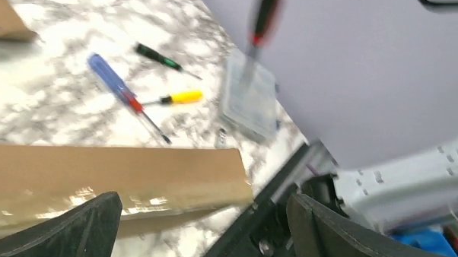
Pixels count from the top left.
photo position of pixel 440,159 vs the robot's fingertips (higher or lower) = Higher
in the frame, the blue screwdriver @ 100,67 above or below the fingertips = Above
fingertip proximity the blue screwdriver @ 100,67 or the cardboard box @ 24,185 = The cardboard box
